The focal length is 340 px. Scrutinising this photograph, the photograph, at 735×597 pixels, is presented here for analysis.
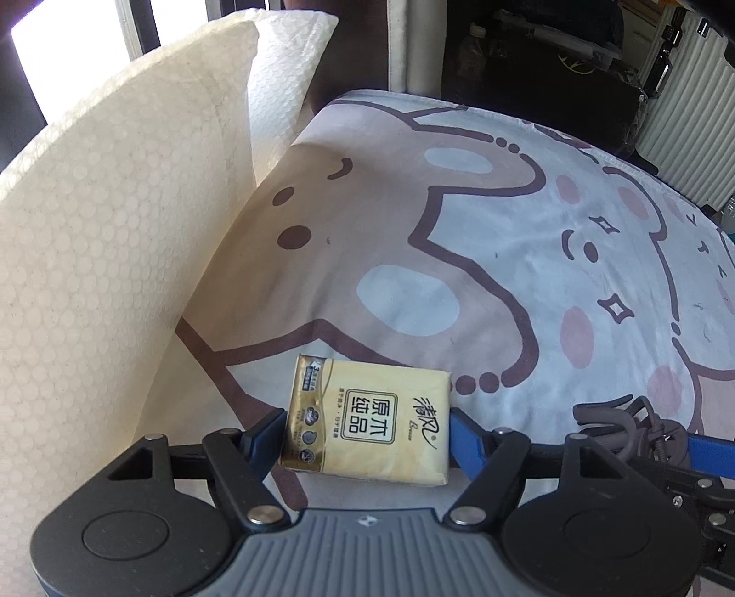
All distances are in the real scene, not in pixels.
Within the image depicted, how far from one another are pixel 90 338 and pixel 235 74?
17.2cm

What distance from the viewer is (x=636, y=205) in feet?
0.922

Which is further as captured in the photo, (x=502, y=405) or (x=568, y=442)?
(x=502, y=405)

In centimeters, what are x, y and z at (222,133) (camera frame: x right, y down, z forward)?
(-8.8, -12.4, 16.8)

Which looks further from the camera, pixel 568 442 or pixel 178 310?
pixel 178 310

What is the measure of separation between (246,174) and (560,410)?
28.6 centimetres

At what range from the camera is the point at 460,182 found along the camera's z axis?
10.44 inches

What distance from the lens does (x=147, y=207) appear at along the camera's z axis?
13.5 centimetres

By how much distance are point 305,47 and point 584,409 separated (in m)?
0.315

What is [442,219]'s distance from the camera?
24.3cm

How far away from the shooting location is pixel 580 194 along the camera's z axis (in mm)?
274

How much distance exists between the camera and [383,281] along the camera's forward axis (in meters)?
0.217

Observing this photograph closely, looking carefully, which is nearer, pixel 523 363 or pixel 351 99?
pixel 523 363

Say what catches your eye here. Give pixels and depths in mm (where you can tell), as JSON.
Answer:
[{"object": "yellow tissue pack", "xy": [367, 432], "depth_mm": 136}, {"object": "ribbed white suitcase", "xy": [679, 115]}, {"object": "cartoon-bear sheet", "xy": [483, 256], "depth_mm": 228}]

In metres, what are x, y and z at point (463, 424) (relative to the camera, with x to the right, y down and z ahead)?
(0.037, 0.034, 0.126)

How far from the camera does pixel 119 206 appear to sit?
11.8 centimetres

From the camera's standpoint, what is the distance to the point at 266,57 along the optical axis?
179mm

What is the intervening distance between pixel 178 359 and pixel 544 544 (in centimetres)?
21.7
